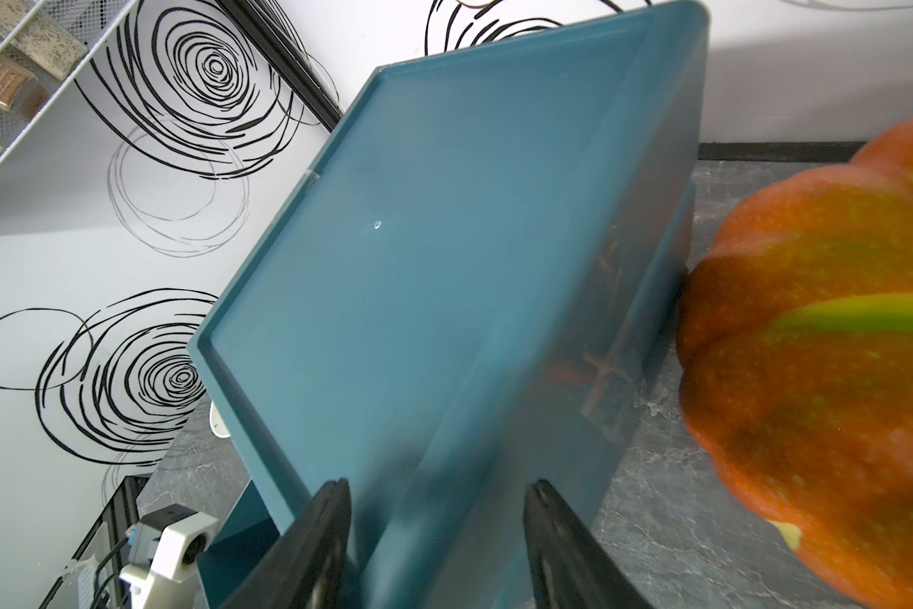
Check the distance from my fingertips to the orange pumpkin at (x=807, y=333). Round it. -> 16 cm
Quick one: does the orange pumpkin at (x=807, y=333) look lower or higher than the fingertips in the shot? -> higher
